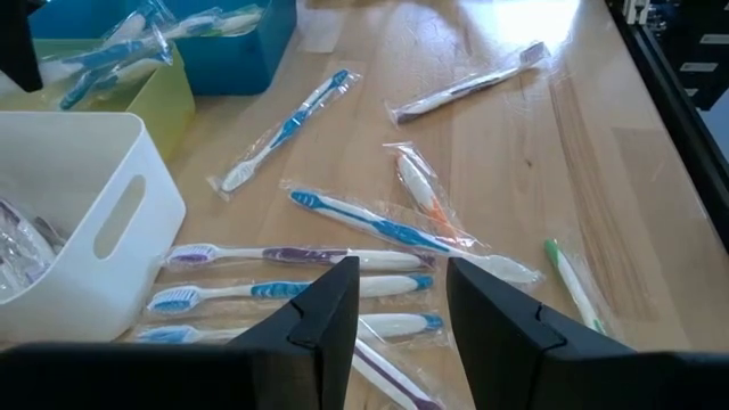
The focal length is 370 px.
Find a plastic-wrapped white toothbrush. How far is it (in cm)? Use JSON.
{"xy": [194, 255], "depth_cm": 26.0}
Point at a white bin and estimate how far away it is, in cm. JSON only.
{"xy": [82, 165], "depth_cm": 28.1}
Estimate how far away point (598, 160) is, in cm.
30.7
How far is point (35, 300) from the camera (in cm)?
17.4
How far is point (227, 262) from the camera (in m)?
0.262
